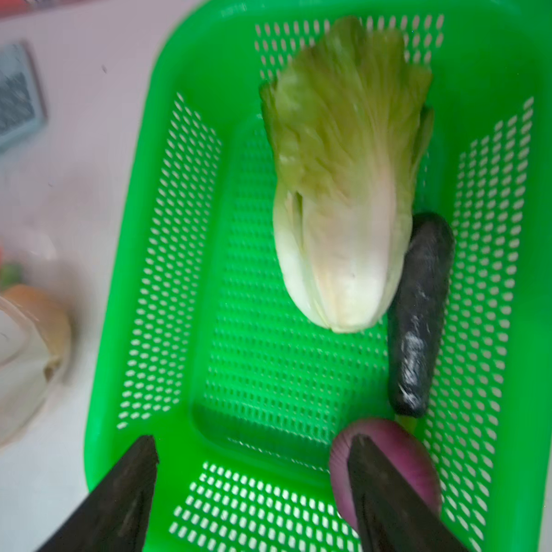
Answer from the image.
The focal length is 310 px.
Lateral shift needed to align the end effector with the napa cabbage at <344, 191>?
Best guess: 5.8 cm right.
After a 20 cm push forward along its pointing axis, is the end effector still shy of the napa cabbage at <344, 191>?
No.
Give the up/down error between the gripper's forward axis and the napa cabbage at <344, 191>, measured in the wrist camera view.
4.6 cm up in the tool frame.
